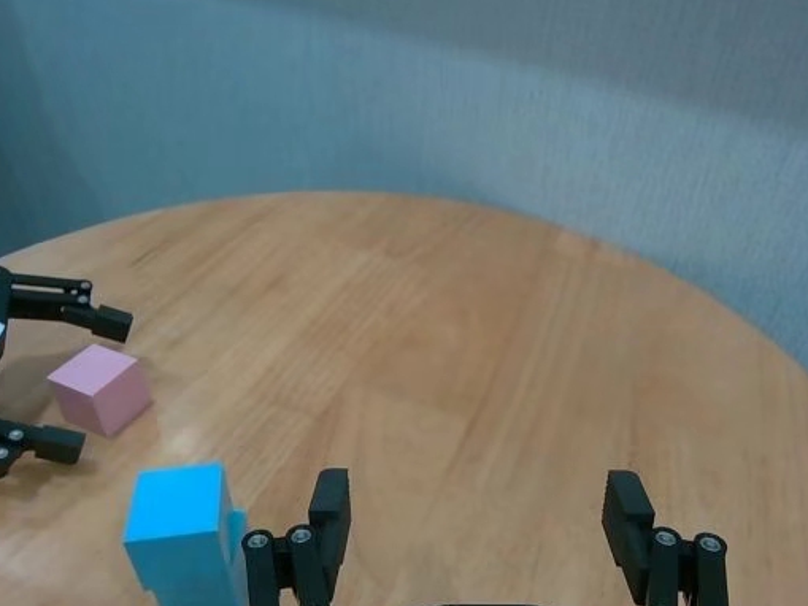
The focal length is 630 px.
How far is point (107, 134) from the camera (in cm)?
87.3
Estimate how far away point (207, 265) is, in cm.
44.7
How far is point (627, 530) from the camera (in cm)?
14.9
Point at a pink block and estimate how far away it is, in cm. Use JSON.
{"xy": [99, 386], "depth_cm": 30.1}
